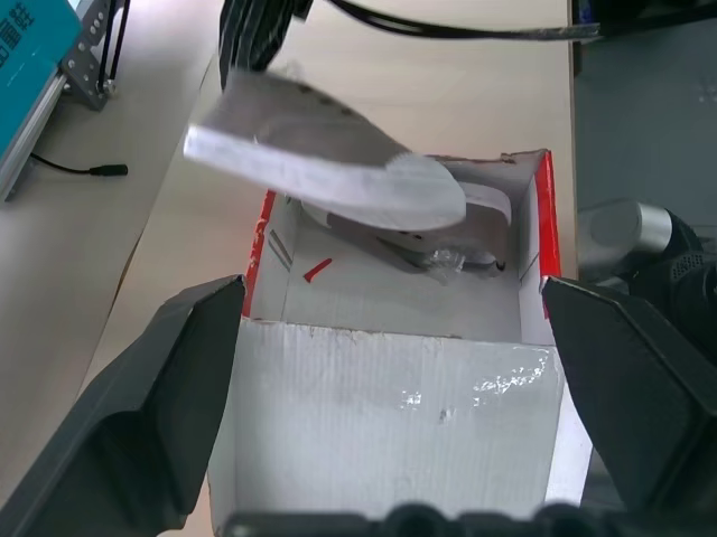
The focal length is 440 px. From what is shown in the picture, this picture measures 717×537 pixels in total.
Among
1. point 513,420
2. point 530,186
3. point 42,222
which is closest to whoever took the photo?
point 513,420

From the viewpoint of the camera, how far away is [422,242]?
315mm

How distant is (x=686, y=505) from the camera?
6.3 cm

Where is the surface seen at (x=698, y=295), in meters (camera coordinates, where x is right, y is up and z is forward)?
(0.293, -0.023, 0.375)

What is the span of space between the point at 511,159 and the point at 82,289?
1.117ft

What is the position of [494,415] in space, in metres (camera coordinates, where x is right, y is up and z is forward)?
(0.068, -0.073, 0.219)

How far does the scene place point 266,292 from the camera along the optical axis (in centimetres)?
28.6

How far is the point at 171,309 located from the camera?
0.254 feet

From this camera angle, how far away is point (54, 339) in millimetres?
340

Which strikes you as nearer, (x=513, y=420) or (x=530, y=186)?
(x=513, y=420)

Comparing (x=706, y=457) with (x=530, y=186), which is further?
(x=530, y=186)

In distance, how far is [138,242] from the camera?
14.56 inches

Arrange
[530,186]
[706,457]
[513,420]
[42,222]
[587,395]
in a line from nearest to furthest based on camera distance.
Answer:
[706,457], [587,395], [513,420], [530,186], [42,222]

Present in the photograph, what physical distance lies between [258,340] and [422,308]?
0.141 meters

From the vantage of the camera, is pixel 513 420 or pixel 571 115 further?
pixel 571 115

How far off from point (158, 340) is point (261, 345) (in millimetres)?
159

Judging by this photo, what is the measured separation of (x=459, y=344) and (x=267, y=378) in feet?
0.325

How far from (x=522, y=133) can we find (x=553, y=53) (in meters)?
0.104

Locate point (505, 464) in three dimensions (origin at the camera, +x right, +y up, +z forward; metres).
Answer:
(0.075, -0.099, 0.223)

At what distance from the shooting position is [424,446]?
0.227 m

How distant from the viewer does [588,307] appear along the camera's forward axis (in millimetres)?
87

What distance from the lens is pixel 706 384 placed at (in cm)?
6.2

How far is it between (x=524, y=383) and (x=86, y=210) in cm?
37.3
